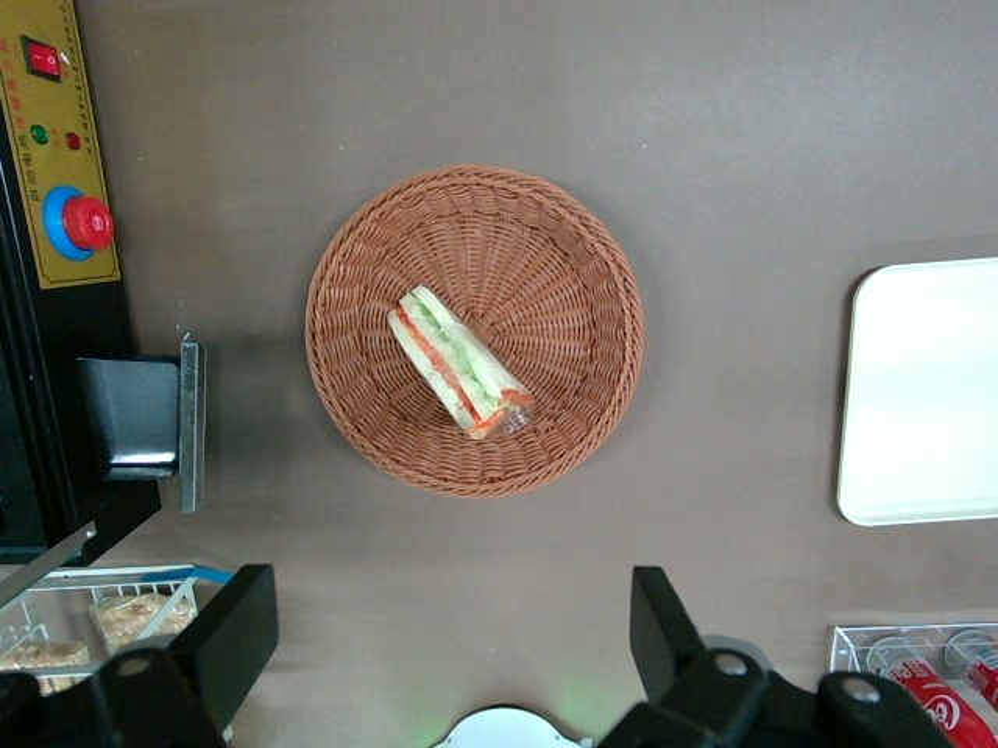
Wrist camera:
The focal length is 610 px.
In a Cartesian frame with y pointing up over the image, would subtracting the y of the sandwich from the y of the basket weave give a negative or positive number? Answer in JSON.
=> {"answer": "positive"}
In OpenGL-style texture coordinates with v = 0 at the bottom of the image, which has the smaller v, the sandwich or the basket weave? Answer in JSON.
=> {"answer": "the sandwich"}
